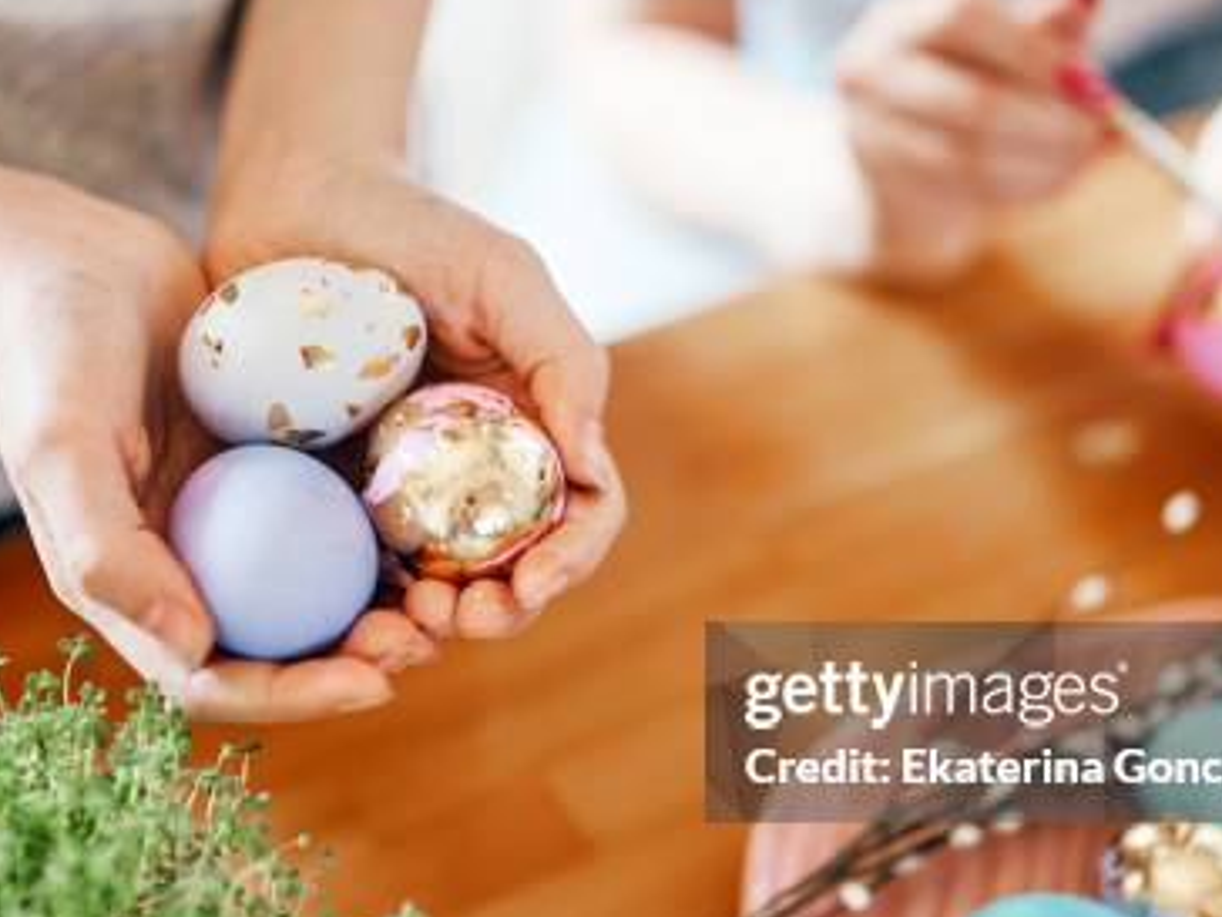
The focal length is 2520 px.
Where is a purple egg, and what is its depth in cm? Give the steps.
Position in the image: (276, 552)
Edges: (219, 455), (330, 643)
Size in the image = √((330 - 219)² + (643 - 455)²) = 218 px
Actual size ≈ 4.7 cm
Depth = focal length × actual size / size in the image = 2520 × 4.7 / 218 = 54.3 cm
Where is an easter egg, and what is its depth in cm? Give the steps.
Position in the image: (300, 351)
Edges: (179, 377), (424, 324)
Size in the image = √((424 - 179)² + (377 - 324)²) = 251 px
Actual size ≈ 5.7 cm
Depth = focal length × actual size / size in the image = 2520 × 5.7 / 251 = 57.2 cm
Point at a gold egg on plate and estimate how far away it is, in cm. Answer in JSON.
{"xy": [1213, 915], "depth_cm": 55.6}
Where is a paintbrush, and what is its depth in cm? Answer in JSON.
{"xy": [1102, 102], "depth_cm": 72.1}
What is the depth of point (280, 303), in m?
0.572
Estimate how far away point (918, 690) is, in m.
0.626
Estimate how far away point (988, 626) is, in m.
0.657
